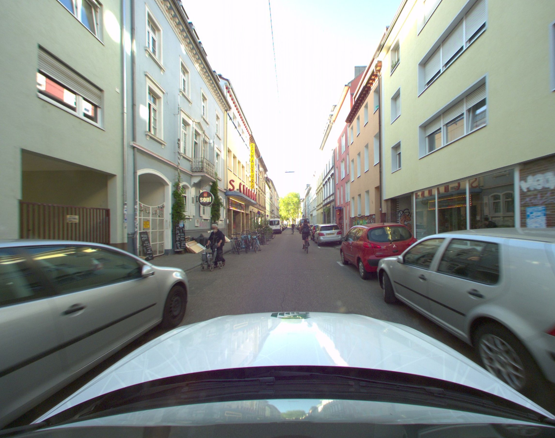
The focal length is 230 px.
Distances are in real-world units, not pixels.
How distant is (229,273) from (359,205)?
14.9m

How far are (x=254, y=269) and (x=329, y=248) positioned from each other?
8261mm

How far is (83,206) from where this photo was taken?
878 cm

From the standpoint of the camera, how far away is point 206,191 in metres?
15.3

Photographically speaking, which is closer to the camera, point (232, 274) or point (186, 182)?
point (232, 274)

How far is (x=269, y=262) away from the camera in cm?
943

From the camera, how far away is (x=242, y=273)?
24.2 ft

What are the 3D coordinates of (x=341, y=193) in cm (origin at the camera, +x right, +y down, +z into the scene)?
(742, -293, 2680)

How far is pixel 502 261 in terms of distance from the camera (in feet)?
6.88

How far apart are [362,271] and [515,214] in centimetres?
419

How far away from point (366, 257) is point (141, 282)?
17.0 ft

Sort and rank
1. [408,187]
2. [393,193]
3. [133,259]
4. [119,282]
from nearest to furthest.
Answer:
[119,282] → [133,259] → [408,187] → [393,193]

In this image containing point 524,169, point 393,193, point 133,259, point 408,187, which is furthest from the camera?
point 393,193

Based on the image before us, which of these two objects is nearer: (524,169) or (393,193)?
(524,169)

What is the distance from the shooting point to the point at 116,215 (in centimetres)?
845

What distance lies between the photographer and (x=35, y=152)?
589 cm

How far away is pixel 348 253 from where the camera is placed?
7.75 m

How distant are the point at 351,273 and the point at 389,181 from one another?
8191 mm

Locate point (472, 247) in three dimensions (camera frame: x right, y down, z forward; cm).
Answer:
(221, 32, 256)

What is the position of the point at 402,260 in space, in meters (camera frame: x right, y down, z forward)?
(2.12, 0.70, 3.89)

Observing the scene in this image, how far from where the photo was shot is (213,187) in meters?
18.1

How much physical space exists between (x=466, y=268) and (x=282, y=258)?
26.2 feet

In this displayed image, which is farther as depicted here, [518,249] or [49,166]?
[49,166]
